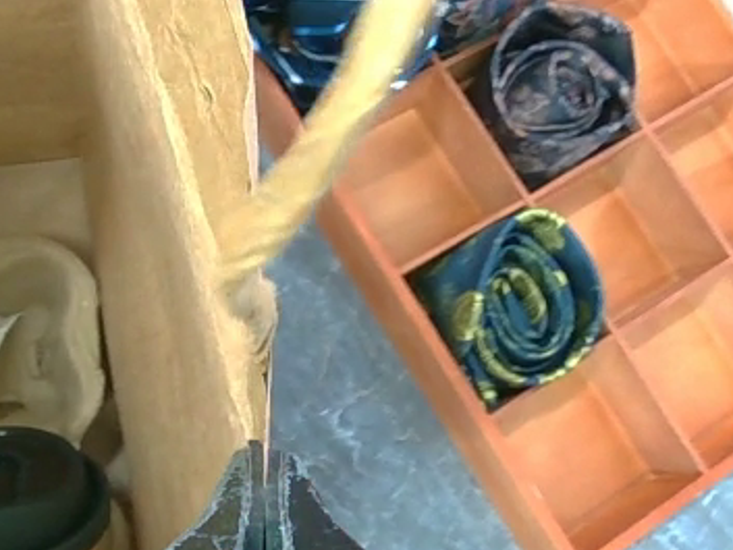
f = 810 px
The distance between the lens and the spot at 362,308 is 45 centimeters.
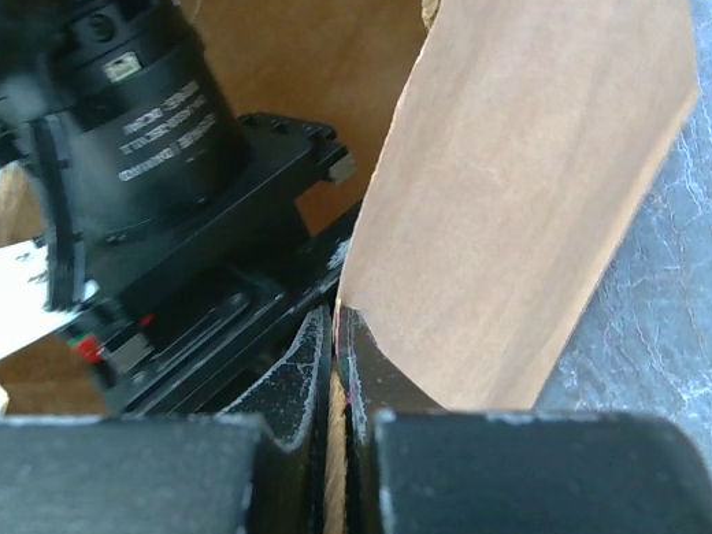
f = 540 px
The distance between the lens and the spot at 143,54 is 13 centimeters.
